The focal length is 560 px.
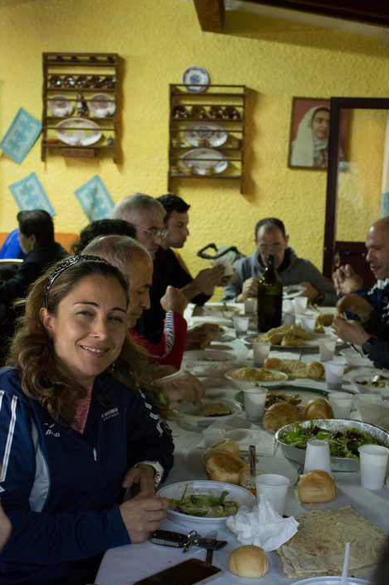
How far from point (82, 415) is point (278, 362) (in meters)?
1.32

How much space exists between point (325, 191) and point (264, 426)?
15.7ft

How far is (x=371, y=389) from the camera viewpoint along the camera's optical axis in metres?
2.10

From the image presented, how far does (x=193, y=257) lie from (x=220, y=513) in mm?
5193

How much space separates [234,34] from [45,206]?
2741 millimetres

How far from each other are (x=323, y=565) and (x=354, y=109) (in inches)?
200

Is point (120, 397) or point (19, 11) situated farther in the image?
point (19, 11)

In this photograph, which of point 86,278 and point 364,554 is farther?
point 86,278

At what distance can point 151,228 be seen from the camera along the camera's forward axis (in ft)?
9.68

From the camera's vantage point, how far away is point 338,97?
5.22 m

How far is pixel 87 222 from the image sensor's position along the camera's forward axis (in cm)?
630

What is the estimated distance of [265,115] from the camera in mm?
6037

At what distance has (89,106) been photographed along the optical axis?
6074mm

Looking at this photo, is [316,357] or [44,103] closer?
[316,357]

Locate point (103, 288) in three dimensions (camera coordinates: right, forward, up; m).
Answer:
(-0.22, 1.35, 0.01)

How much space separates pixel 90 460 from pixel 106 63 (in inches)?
219

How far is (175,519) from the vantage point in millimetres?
1177

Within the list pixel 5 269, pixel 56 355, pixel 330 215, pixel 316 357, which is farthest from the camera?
pixel 330 215

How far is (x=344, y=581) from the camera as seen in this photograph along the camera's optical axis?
886mm

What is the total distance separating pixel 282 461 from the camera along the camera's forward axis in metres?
1.50

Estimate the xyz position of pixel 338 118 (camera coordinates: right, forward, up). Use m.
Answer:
(1.33, 5.26, 1.61)

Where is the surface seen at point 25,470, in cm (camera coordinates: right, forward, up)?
(-34, 112, -36)

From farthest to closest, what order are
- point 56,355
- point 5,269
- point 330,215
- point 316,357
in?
1. point 330,215
2. point 5,269
3. point 316,357
4. point 56,355
